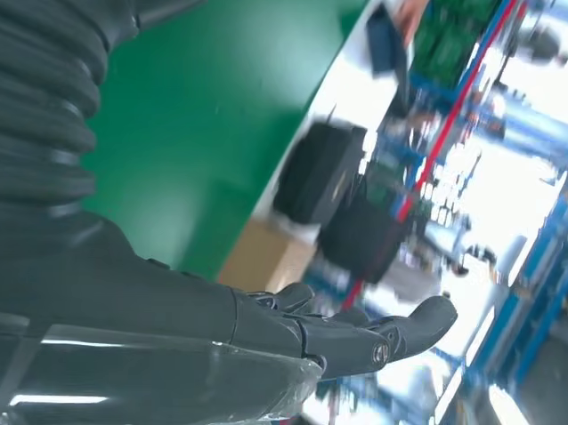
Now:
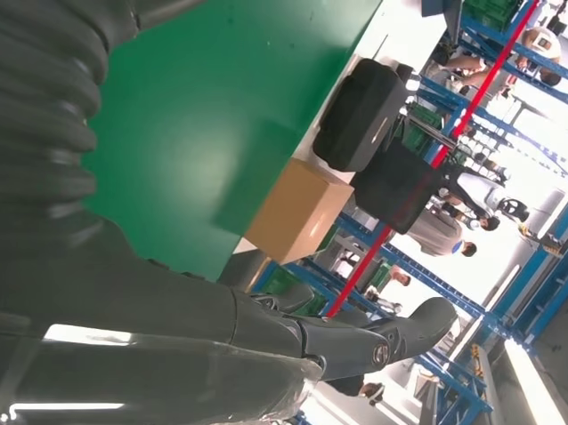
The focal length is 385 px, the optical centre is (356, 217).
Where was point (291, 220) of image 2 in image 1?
[252, 282]
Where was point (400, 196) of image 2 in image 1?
[368, 250]
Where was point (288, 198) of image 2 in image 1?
[248, 260]
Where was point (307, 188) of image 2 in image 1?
[268, 248]
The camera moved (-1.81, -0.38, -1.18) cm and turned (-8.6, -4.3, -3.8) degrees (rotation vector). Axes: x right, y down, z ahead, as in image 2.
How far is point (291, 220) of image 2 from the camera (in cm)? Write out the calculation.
In image 1: (252, 282)
Lens distortion: small
With the camera's turn undone = (252, 282) rotated by (8.6, 4.3, 3.8) degrees = (282, 217)
Disparity in x = 282 - 291 = -9 px, too small to triangulate
Depth by eye ~ 82.4 cm
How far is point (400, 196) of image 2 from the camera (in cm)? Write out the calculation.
In image 1: (368, 250)
Lens distortion: small
With the camera's turn undone = (368, 250) rotated by (8.6, 4.3, 3.8) degrees = (397, 194)
Disparity in x = 397 - 400 = -3 px, too small to triangulate
Depth by eye ~ 206.6 cm
